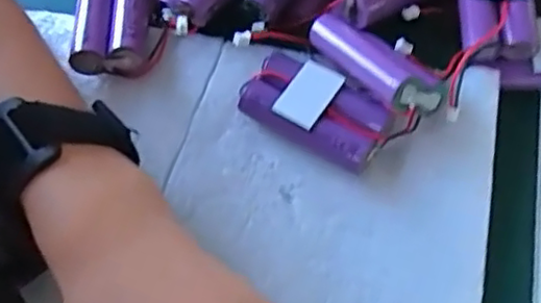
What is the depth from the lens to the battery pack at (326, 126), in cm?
31.3
